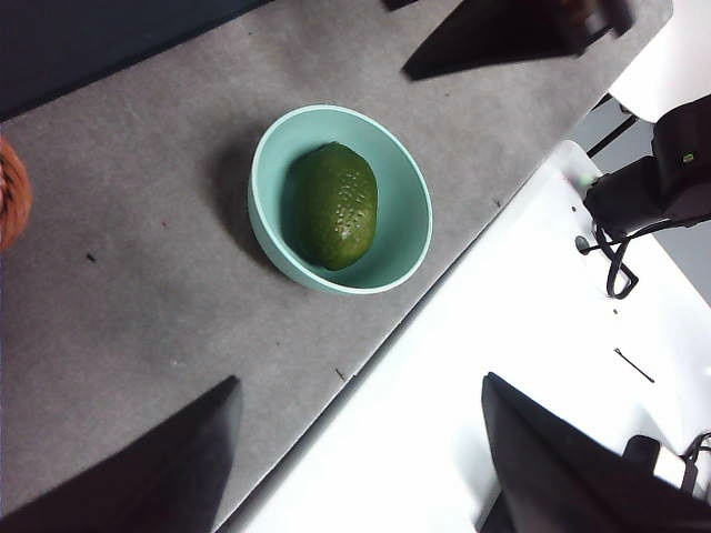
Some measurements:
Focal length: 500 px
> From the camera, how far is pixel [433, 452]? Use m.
0.339 m.
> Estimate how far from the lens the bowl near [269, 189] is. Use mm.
329 mm.
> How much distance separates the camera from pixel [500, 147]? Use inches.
18.5 in.
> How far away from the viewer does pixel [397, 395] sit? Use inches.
13.4 in.
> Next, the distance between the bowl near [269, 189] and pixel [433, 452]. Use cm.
20.7 cm.
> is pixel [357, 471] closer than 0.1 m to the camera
No.
